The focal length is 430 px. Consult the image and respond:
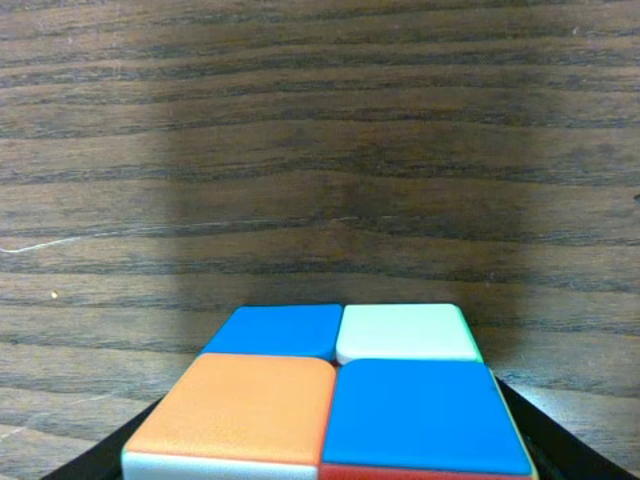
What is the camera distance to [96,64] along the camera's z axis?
0.093 meters

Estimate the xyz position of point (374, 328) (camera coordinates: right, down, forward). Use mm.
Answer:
(10, 17, 83)

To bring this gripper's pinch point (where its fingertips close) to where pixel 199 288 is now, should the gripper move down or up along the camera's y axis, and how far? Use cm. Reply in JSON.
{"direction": "up", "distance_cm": 2.3}

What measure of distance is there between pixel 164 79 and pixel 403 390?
77 mm

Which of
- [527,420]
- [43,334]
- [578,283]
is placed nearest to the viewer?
[527,420]

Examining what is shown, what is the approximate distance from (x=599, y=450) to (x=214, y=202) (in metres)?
0.105

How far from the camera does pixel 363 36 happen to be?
0.278 ft

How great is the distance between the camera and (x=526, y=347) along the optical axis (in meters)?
0.094

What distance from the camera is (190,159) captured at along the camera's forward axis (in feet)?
0.312

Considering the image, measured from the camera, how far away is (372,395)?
0.061 m

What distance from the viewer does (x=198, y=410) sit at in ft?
0.205

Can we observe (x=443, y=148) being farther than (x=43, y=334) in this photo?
No

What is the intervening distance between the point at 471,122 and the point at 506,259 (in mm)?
30

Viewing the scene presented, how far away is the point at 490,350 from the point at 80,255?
9.7cm

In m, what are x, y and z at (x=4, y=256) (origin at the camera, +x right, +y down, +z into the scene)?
(-0.076, 0.004, 0.107)

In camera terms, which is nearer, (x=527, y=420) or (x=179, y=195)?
(x=527, y=420)

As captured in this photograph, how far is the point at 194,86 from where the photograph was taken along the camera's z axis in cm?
9.1

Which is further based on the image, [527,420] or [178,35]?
[178,35]

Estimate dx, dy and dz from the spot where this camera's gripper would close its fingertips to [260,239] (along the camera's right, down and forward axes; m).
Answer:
(-0.016, -0.034, 0.002)

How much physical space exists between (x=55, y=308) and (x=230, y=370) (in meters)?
0.062

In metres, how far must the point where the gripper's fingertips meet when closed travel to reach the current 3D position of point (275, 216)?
0.041

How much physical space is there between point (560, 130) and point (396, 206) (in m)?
0.035

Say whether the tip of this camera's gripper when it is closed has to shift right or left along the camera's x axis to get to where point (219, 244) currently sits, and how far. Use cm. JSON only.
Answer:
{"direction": "left", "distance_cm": 2.6}

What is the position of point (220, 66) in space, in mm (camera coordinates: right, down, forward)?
(-20, -36, 90)

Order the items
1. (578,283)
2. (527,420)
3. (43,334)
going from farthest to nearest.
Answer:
(43,334), (578,283), (527,420)

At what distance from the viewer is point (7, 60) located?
96mm

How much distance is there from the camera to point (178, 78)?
91 millimetres
